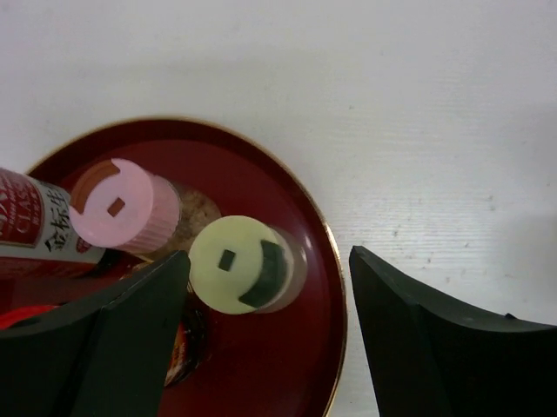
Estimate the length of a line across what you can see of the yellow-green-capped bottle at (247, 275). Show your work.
Physical span ≈ 4.5 cm
Opposite edges: (245, 217), (249, 313)
Span in the image = √((249 - 245)² + (313 - 217)²) = 96 px
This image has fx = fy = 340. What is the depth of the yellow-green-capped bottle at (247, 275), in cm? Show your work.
Depth = focal length × physical span / span in the image = 340 × 4.5 / 96 = 15.9 cm
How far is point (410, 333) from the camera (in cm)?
8.1
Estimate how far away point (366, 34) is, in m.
0.30
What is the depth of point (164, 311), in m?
0.12
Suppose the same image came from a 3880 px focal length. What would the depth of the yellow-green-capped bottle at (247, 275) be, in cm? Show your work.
Depth = focal length × physical span / span in the image = 3880 × 4.5 / 96 = 181.9 cm
